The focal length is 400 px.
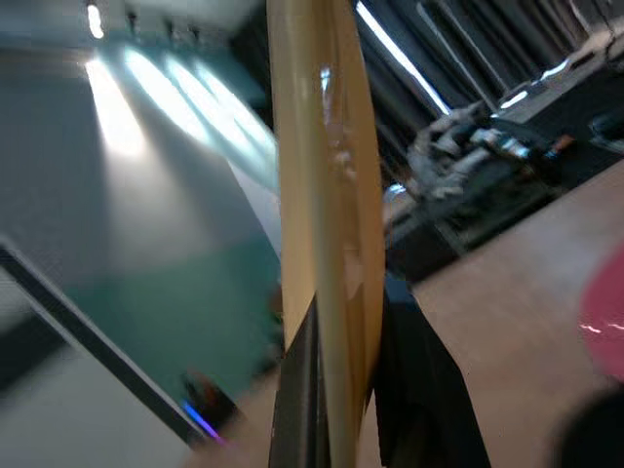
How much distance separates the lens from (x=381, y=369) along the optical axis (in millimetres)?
75

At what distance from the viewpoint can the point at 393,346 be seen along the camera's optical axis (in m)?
0.07

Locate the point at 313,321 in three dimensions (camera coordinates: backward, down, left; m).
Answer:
(-0.075, 0.018, -0.001)

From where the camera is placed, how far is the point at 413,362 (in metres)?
0.07

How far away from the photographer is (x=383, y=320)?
0.260 ft

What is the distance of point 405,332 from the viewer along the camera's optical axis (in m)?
0.07

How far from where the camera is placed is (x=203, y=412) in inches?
28.33

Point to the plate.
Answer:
[326, 225]

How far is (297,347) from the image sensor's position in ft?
0.24

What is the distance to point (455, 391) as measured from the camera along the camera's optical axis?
0.07 meters
